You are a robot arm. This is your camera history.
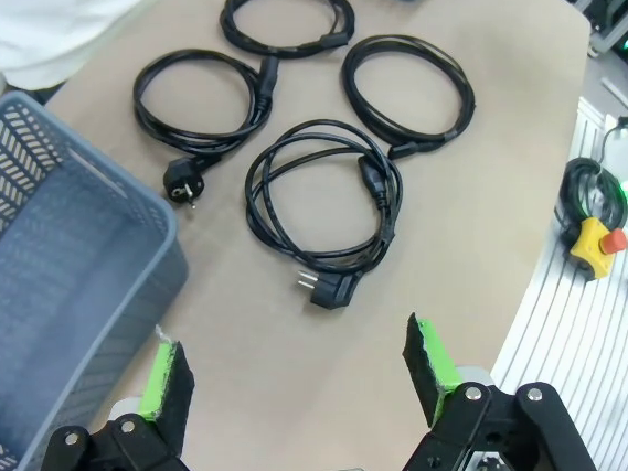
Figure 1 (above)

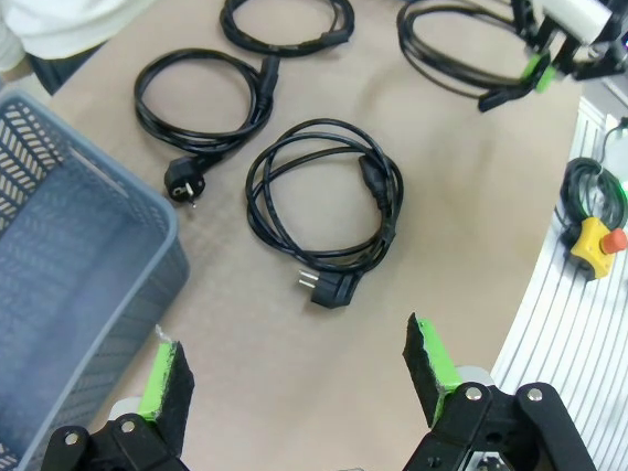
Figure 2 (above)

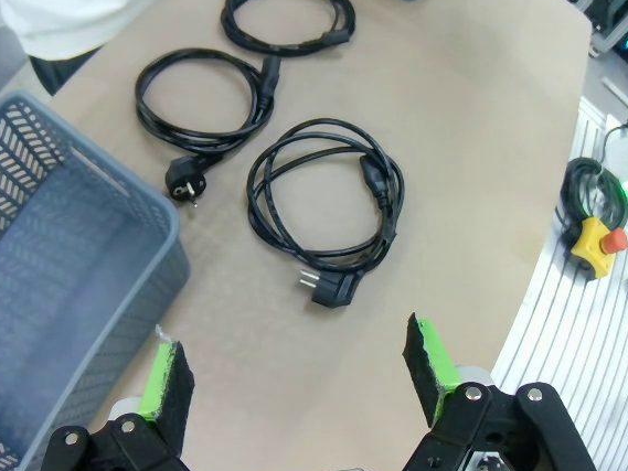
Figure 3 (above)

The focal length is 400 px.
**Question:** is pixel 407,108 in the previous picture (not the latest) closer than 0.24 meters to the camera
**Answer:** no

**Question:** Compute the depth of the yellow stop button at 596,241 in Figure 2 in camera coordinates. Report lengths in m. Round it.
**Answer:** 0.55

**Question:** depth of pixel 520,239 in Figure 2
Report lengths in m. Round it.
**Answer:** 0.43

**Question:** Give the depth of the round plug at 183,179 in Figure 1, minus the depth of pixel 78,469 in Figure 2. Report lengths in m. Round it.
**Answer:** 0.29

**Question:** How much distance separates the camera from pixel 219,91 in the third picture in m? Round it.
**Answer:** 0.43

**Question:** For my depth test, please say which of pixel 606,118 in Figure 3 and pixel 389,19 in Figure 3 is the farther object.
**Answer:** pixel 606,118 in Figure 3

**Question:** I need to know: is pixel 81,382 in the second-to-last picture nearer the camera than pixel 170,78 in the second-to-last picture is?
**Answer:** yes

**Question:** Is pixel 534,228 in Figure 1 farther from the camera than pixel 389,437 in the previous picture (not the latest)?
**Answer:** yes

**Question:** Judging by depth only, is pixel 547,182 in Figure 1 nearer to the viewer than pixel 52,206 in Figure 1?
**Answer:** no

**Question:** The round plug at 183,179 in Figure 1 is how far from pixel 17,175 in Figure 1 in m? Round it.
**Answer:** 0.18

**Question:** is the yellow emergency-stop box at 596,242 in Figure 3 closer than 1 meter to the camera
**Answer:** yes

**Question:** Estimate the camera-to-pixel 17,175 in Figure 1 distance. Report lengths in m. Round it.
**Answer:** 0.32

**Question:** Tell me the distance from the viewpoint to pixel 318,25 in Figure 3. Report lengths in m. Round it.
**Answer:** 0.48

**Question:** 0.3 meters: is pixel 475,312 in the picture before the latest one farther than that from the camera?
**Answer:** yes

